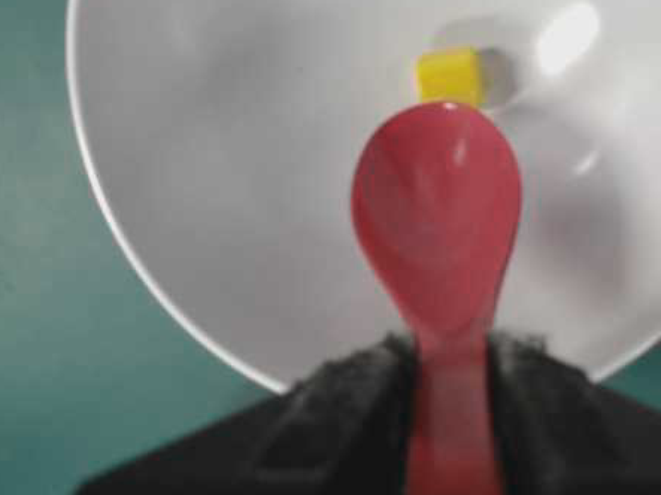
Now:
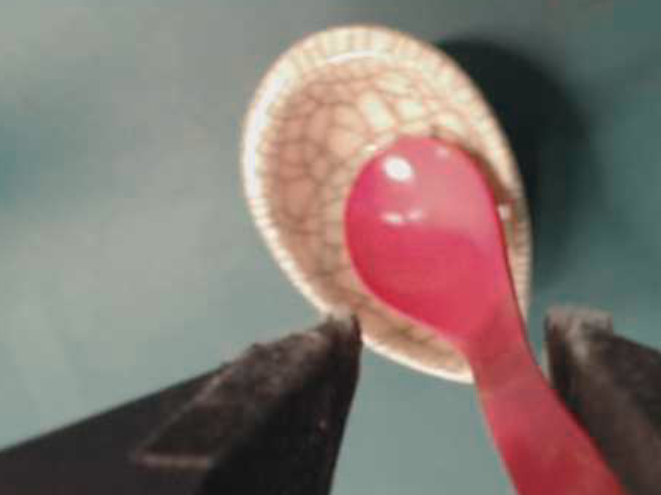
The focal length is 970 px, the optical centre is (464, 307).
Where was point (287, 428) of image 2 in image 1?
on the gripper
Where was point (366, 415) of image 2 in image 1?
out of view
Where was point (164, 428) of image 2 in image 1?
on the gripper
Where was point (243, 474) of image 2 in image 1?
on the gripper
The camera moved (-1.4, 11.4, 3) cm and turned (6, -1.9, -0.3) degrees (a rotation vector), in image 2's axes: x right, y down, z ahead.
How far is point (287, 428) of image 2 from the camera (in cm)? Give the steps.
In image 1: it moves with the camera, so can't triangulate
Depth ≈ 12.4 cm
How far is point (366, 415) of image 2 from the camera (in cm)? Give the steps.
In image 1: out of view, so can't triangulate
Depth ≈ 26.3 cm
